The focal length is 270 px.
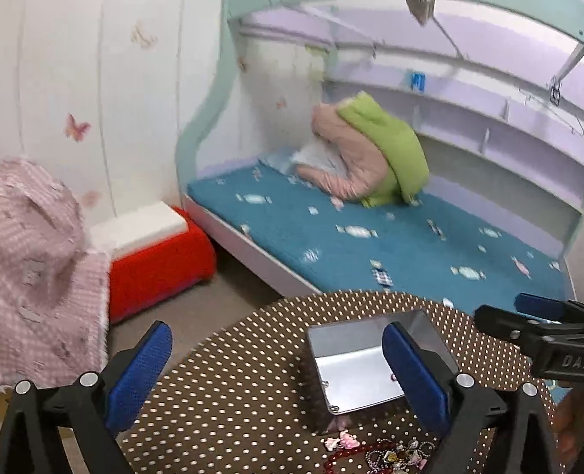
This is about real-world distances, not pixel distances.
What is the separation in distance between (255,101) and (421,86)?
100.6 centimetres

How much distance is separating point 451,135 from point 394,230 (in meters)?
0.775

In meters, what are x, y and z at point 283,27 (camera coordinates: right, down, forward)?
(-0.032, -1.258, 1.232)

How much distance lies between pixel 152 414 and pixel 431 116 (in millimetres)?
1755

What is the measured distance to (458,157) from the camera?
1333 mm

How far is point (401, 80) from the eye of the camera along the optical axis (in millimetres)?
1373

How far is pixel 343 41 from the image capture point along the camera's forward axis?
1.512 metres

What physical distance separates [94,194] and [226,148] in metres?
0.773

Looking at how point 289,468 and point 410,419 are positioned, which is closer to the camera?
point 289,468

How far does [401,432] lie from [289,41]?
1.854 meters

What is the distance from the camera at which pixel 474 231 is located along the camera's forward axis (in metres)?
1.189

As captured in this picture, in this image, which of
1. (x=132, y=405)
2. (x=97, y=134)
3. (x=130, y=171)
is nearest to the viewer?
(x=132, y=405)

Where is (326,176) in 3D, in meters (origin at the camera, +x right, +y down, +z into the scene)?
(0.178, -0.314, 1.354)

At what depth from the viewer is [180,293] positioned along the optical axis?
1.250 metres

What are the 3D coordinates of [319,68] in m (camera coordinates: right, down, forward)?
(0.213, -1.211, 1.643)

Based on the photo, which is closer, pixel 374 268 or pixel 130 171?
pixel 374 268

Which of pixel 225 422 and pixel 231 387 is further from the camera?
pixel 231 387

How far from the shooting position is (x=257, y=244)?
3.270 feet

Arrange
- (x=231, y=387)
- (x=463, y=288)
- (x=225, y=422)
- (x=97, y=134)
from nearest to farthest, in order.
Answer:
1. (x=225, y=422)
2. (x=231, y=387)
3. (x=463, y=288)
4. (x=97, y=134)

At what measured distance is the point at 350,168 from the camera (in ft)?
4.163

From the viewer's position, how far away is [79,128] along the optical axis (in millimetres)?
812

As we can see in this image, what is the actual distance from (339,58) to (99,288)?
2.023 meters

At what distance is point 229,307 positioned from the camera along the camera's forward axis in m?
1.219
